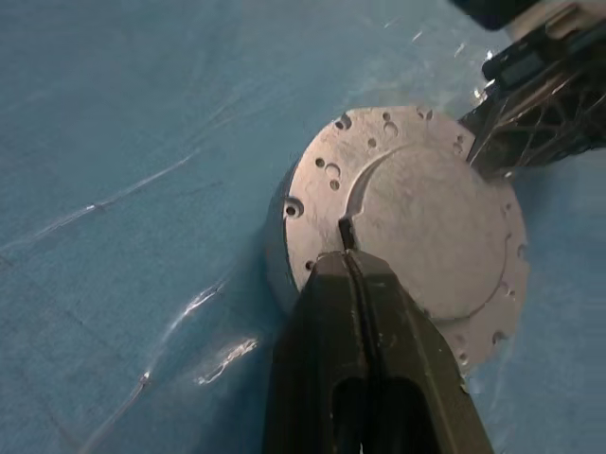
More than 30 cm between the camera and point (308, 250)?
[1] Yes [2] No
2

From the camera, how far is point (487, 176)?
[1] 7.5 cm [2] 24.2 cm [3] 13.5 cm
3

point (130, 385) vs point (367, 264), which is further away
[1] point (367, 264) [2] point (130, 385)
2

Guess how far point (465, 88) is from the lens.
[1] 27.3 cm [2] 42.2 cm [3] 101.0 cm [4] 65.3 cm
1

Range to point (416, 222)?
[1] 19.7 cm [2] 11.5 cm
2

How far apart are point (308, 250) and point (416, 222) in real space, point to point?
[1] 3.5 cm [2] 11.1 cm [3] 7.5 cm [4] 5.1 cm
1

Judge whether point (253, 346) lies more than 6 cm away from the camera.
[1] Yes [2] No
1

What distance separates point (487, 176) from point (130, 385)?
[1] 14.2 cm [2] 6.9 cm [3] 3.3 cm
1

